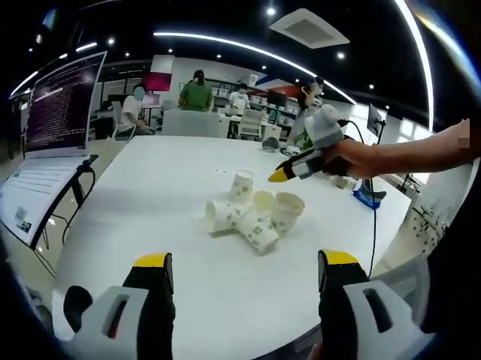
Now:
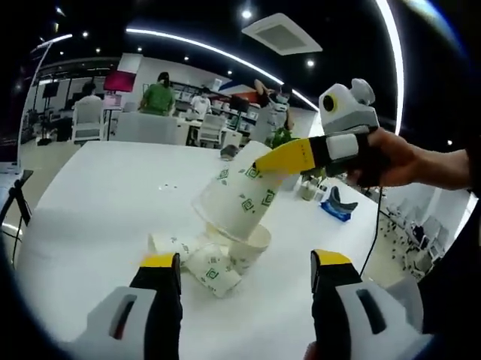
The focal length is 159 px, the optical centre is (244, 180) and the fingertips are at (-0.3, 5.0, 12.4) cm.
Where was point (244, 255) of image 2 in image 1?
[283, 219]
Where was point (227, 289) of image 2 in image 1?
[268, 244]
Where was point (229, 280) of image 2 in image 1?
[270, 237]
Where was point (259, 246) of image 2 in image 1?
[295, 210]
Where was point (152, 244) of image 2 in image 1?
[211, 208]
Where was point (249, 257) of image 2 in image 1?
[286, 222]
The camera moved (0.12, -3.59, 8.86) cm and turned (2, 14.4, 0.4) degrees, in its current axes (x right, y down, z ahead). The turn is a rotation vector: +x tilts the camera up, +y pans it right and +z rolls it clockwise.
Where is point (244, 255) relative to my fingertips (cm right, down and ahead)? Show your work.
Match in image 1: (283, 219)
Lens distortion: too large to triangulate
Estimated depth ≈ 25.9 cm
Right of the camera ≈ 0.0 cm
Down from the camera ≈ 13.4 cm
Offset = (right, down, depth) - fingertips = (0.0, 13.4, 25.9) - (-0.3, 5.0, 12.4) = (0.3, 8.4, 13.5) cm
Between the fingers? no
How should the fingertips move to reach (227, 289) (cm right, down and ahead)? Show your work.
Match in image 1: (268, 244)
Lens distortion: too large to triangulate
Estimated depth ≈ 21.2 cm
Right of the camera ≈ -2.8 cm
Down from the camera ≈ 17.7 cm
Offset = (right, down, depth) - fingertips = (-2.8, 17.7, 21.2) - (-0.3, 5.0, 12.4) = (-2.5, 12.7, 8.8) cm
Between the fingers? no
